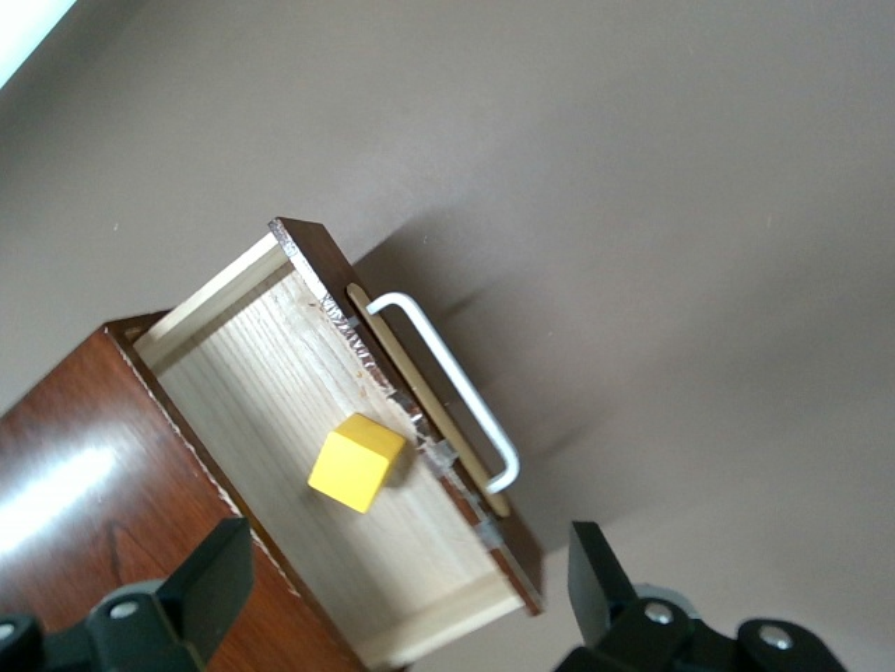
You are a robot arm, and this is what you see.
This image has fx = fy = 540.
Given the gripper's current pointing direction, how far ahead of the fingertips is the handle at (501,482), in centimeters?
22.7
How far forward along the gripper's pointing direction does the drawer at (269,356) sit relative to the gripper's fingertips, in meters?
0.292
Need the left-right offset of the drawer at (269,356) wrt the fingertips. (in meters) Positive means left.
+0.138
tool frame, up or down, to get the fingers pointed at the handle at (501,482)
down
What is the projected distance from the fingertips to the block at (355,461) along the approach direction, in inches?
9.0
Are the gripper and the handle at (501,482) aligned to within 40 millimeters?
no
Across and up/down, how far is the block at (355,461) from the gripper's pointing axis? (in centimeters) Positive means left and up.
(+5.7, -5.8)
